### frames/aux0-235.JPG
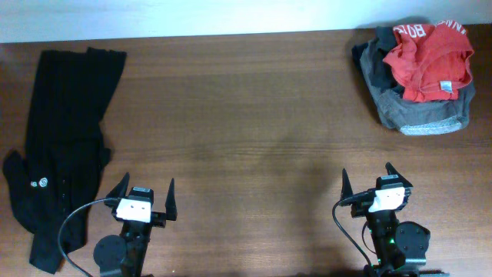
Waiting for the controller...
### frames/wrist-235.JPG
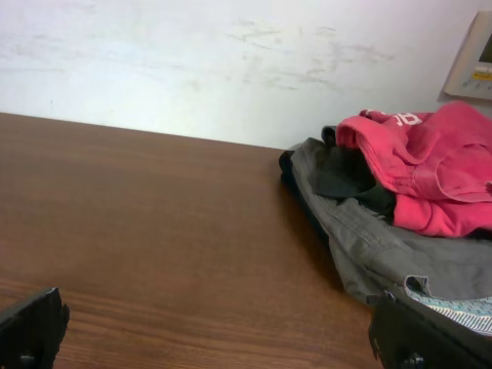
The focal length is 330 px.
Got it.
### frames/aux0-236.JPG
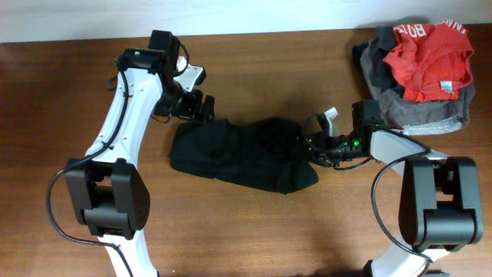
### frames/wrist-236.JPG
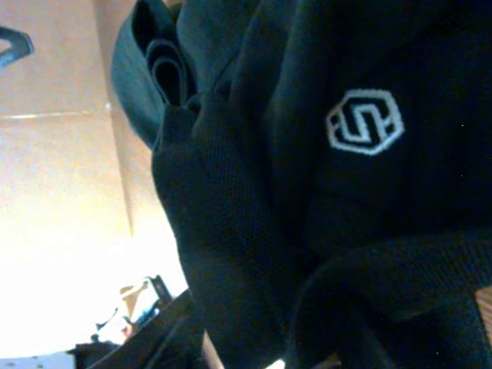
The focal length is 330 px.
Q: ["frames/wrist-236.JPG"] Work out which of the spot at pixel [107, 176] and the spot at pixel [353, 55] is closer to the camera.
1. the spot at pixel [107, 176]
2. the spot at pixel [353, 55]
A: 2
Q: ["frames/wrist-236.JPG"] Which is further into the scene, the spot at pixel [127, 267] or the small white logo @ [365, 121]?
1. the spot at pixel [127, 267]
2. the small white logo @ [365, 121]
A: 1
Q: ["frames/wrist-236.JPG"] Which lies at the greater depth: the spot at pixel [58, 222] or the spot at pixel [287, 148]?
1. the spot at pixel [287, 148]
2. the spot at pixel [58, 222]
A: 2
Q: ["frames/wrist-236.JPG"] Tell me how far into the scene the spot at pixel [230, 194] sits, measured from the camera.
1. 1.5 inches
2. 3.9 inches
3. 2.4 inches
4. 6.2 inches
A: 2
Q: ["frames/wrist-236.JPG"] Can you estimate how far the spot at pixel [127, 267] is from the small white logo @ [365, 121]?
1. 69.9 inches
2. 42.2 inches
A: 2
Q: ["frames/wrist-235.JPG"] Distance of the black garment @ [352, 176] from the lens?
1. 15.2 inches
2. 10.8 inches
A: 1
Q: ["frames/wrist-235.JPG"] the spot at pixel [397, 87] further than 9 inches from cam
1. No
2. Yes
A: 2
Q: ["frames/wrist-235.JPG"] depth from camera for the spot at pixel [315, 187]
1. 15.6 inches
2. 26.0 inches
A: 1
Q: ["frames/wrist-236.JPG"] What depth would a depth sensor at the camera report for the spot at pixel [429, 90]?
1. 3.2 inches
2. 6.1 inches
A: 1
